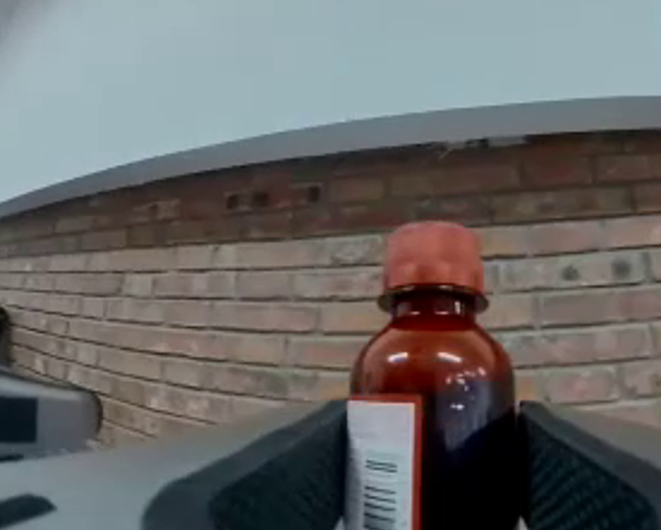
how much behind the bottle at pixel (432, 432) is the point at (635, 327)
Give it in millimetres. 322 millimetres
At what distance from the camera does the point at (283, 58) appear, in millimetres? 620 millimetres
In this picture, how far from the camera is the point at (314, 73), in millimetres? 581 millimetres
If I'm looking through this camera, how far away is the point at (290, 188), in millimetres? 718 millimetres
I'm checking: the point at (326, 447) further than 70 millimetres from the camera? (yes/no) yes
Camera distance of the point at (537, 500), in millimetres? 86 millimetres
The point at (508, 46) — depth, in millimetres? 443 millimetres
